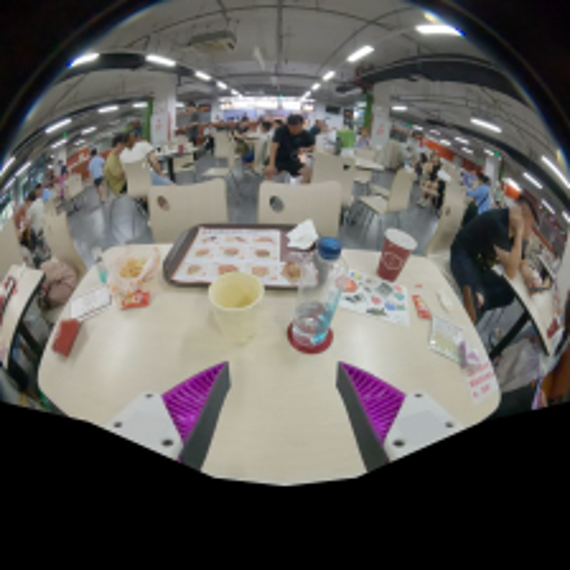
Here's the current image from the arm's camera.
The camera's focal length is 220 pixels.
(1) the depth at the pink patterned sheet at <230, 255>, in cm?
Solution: 58.9 cm
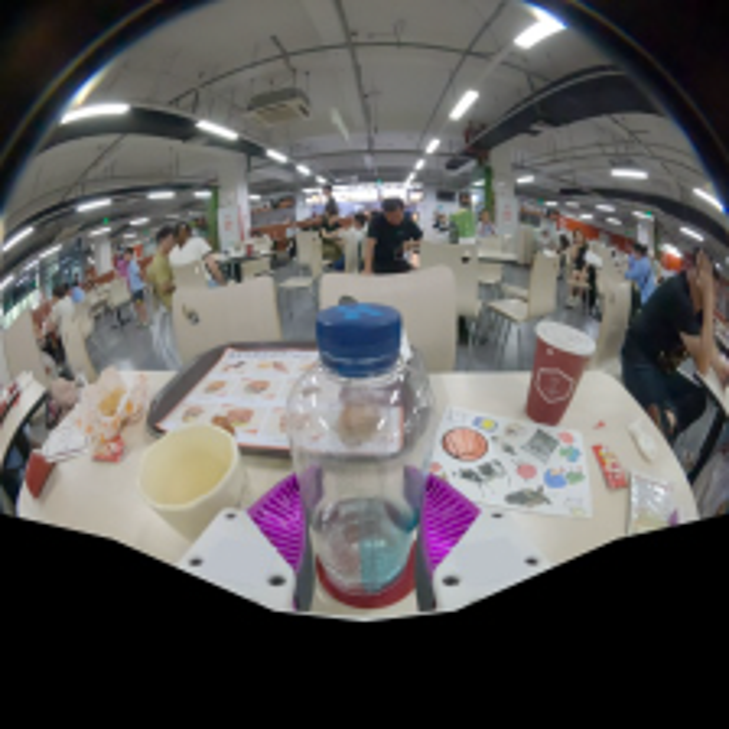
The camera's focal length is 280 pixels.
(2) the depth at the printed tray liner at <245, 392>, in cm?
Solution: 42.2 cm
